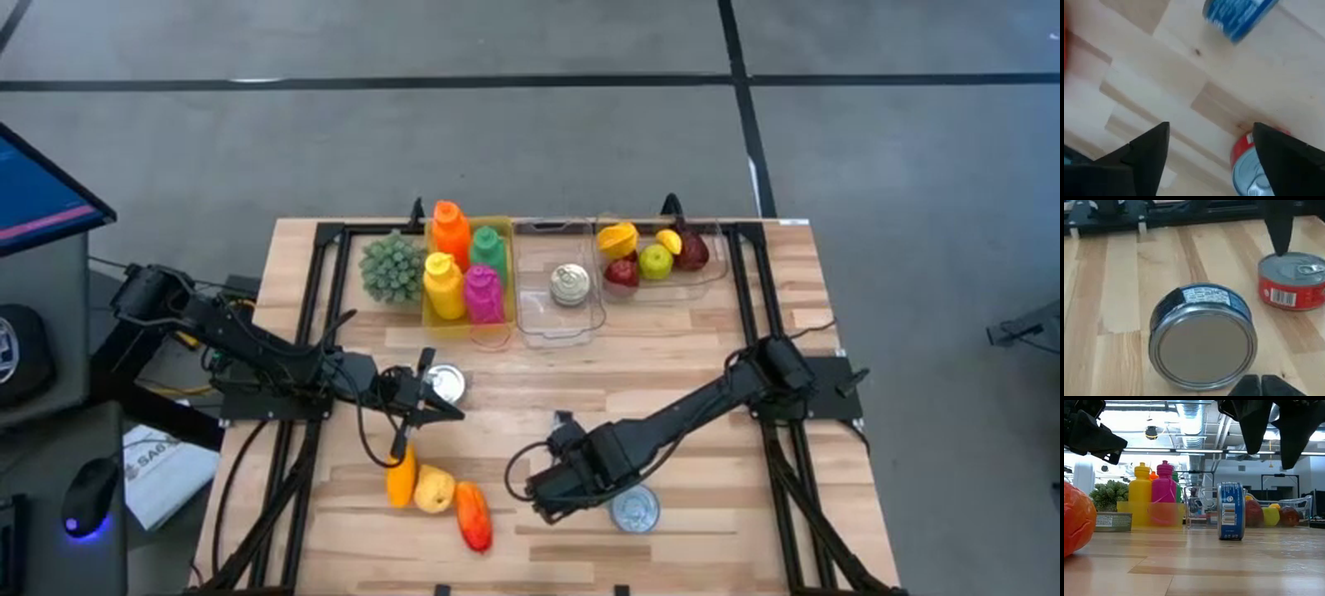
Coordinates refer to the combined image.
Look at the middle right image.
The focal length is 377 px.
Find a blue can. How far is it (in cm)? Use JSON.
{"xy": [1201, 336], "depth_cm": 27.9}
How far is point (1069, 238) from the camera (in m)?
0.594
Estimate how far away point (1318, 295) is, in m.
0.410
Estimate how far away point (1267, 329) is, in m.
0.388
